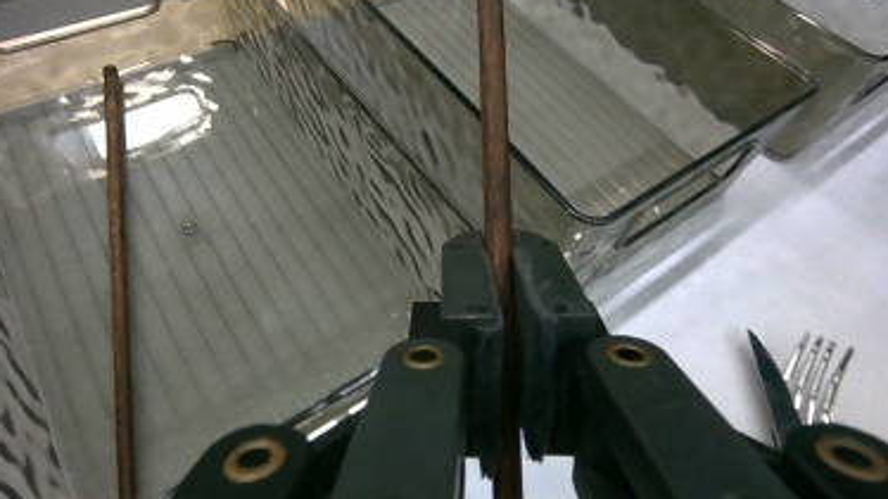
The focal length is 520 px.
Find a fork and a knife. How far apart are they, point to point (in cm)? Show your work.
Fork: at (808, 364), depth ≈ 23.8 cm
Knife: at (784, 414), depth ≈ 21.7 cm
Difference across the image ≈ 3.0 cm
Depth difference = 23.8 - 21.7 = 2.1 cm
Total distance = √(difference across the image² + depth difference²) = √(3.0² + 2.1²) = 3.7 cm
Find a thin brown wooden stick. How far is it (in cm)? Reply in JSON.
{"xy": [112, 81], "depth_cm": 28.7}
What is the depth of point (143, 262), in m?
0.232
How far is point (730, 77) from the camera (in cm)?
26.2
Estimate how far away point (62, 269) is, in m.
0.226
